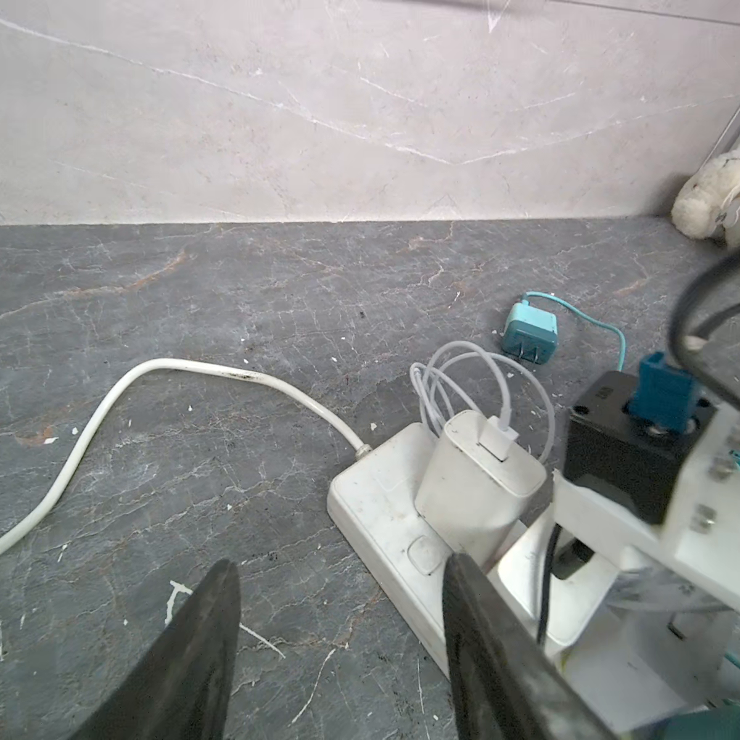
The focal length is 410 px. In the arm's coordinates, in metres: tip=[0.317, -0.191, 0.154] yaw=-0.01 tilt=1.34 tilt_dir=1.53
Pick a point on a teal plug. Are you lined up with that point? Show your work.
Teal plug: at (530, 330)
Going straight down, the gripper lands at: (308, 729)
Error right in the picture ≈ 0.180 m
Error up in the picture ≈ 0.247 m
Picture right, in the arm's axes = (cos(yaw), sin(yaw)) = (cos(-0.01), sin(-0.01)) = (1.000, -0.010)
Picture up, in the arm's axes = (-sin(yaw), cos(yaw)) = (0.010, 1.000)
Move = error right · picture right + error up · picture up = 0.180 · (1.000, -0.010) + 0.247 · (0.010, 1.000) = (0.182, 0.245) m
New position = tip + move = (0.317, -0.191) + (0.182, 0.245) = (0.499, 0.054) m
Length of the move = √(0.182² + 0.245²) = 0.305 m
Lined up (within 0.02 m)? 0.305 ≥ 0.02, so no
